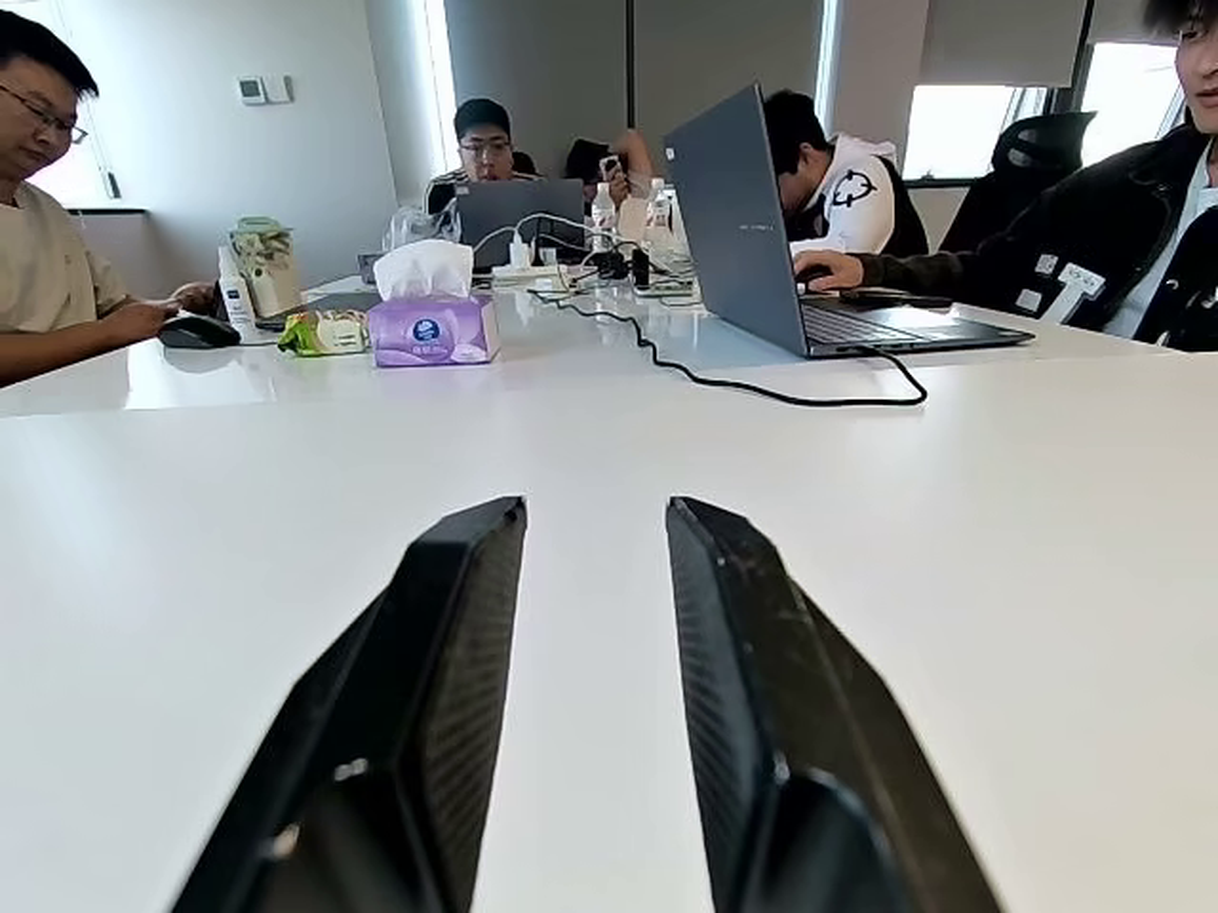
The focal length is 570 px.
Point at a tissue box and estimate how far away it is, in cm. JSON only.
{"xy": [415, 331], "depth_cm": 58.8}
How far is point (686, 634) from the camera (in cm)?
8.3
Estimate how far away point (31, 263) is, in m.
0.900
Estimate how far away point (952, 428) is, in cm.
39.7
